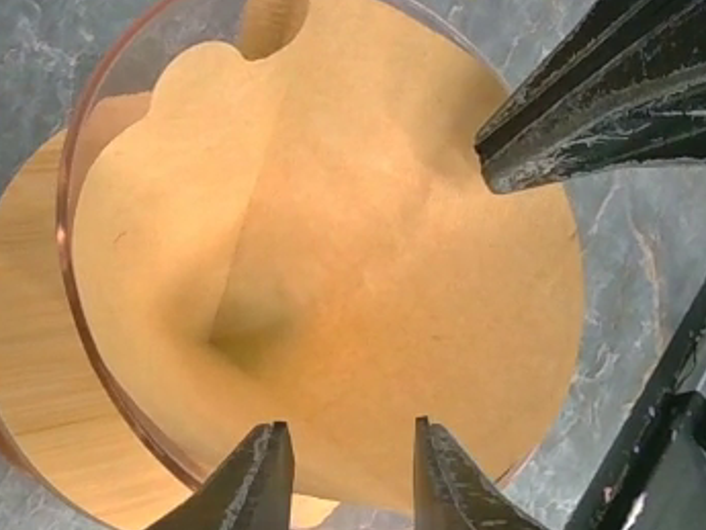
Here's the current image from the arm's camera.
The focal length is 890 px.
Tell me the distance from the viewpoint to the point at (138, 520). 0.209 metres.
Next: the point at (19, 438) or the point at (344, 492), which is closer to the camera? The point at (344, 492).
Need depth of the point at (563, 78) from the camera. 0.165 metres.
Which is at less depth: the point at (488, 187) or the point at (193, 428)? The point at (193, 428).
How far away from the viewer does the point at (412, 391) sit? 0.204 metres.
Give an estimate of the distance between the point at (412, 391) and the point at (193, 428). 0.060 metres.
